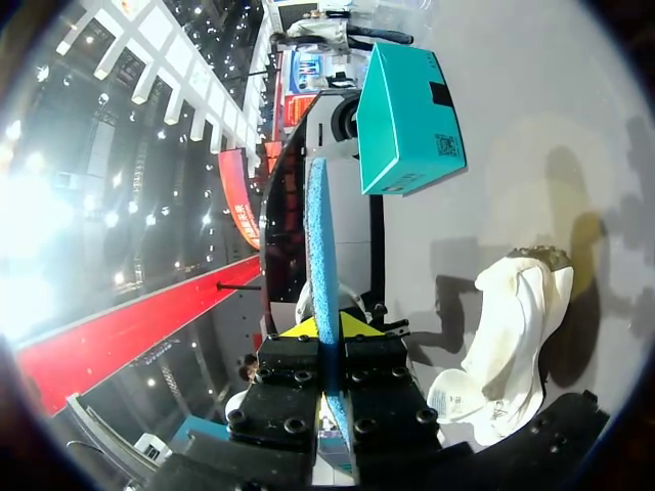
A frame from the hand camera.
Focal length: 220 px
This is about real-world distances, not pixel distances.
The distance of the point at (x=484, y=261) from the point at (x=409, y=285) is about 39 centimetres.
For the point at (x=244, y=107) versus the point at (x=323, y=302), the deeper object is the point at (x=244, y=107).
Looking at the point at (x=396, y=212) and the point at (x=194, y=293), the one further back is the point at (x=194, y=293).
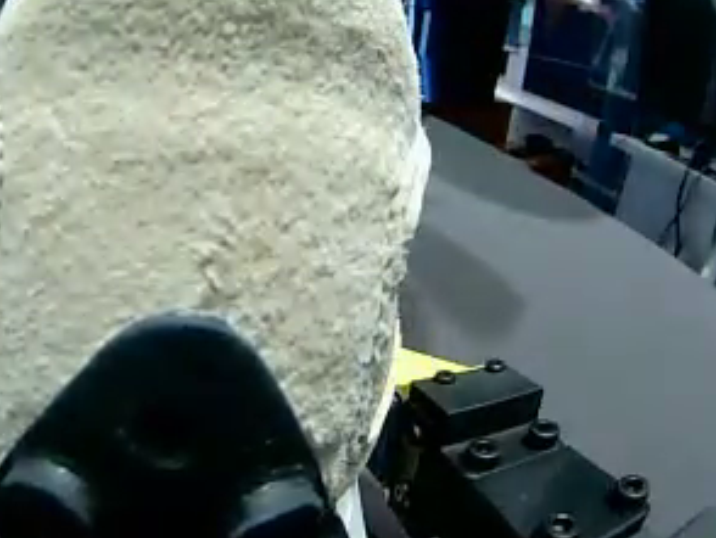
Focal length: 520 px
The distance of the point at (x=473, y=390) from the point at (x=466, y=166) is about 37 centimetres.
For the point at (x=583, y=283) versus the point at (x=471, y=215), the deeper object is the point at (x=471, y=215).
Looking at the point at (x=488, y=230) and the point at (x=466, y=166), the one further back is the point at (x=466, y=166).
